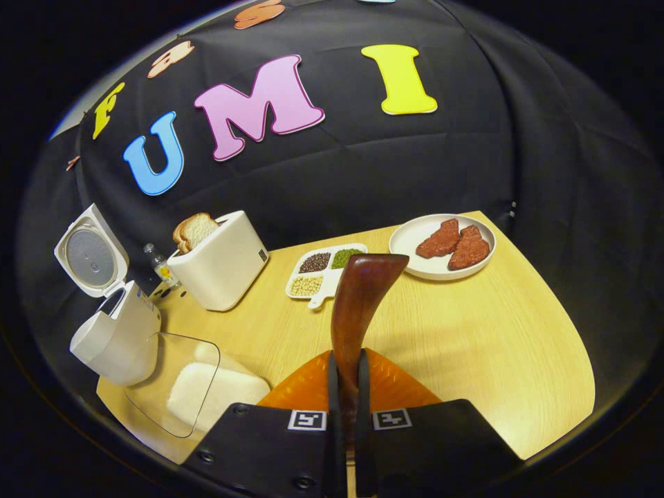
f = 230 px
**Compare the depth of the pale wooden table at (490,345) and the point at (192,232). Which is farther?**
Checking the pale wooden table at (490,345) against the point at (192,232), the farther from the camera turns out to be the point at (192,232).

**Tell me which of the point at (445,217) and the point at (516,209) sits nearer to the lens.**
Between the point at (445,217) and the point at (516,209), the one more in the foreground is the point at (445,217).

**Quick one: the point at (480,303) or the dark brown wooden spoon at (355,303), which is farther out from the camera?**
Seen from the camera, of the dark brown wooden spoon at (355,303) and the point at (480,303) the further one is the point at (480,303).

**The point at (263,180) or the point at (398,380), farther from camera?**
Of the point at (263,180) and the point at (398,380), the more distant from the viewpoint is the point at (263,180).

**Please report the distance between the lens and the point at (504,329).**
Along the camera's viewing axis, the point at (504,329) is 19.1 cm out.

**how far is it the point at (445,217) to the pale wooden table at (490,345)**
The real-world distance between the point at (445,217) and the pale wooden table at (490,345) is approximately 32.2 cm.

